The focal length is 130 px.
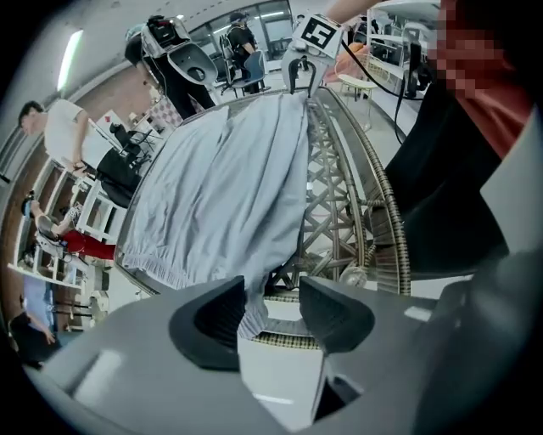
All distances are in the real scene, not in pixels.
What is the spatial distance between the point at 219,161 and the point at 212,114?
0.304 metres

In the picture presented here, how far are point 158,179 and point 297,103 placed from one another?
42.9 centimetres

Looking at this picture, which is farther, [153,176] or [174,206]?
[153,176]

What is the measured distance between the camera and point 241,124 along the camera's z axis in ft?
0.898

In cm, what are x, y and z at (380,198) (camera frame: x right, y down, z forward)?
(15.3, -2.2, 14.2)

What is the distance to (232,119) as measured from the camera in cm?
30.3

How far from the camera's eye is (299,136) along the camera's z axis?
218 mm

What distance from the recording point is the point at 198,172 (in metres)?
0.241

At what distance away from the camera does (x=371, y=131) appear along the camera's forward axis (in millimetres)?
1062

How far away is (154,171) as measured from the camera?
1.026 ft

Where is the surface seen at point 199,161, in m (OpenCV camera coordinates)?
(-0.158, -0.120, 0.255)

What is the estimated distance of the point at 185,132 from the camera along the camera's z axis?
36.2 cm

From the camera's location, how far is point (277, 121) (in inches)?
9.47

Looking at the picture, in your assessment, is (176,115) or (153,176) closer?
(153,176)

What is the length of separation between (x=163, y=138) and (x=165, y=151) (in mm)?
3726

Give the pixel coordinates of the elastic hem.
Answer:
(252,316)

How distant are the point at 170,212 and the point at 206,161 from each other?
0.130 metres

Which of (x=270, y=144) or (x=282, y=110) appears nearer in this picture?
(x=270, y=144)
